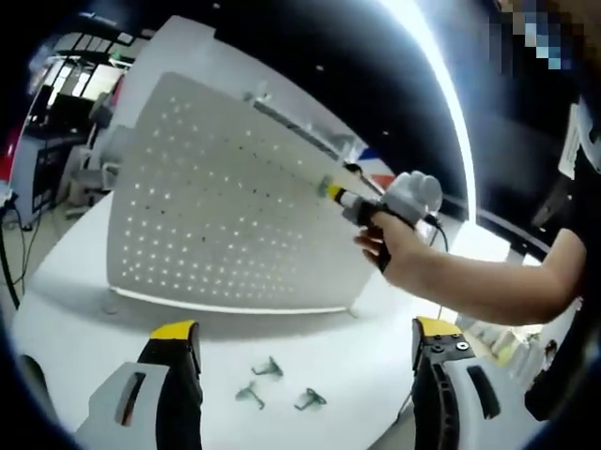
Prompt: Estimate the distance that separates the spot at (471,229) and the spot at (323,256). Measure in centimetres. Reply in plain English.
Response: As the crow flies, the spot at (471,229) to the spot at (323,256) is 557.0 centimetres.

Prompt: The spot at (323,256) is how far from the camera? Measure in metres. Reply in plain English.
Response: The spot at (323,256) lies at roughly 0.463 metres from the camera.

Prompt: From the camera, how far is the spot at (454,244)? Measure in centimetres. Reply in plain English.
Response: The estimated depth of the spot at (454,244) from the camera is 411.7 centimetres.

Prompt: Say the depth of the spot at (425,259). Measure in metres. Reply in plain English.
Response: The z-distance from the camera to the spot at (425,259) is 0.193 metres.

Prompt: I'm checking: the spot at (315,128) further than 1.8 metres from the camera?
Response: Yep

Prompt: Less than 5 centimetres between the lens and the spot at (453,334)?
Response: Nope

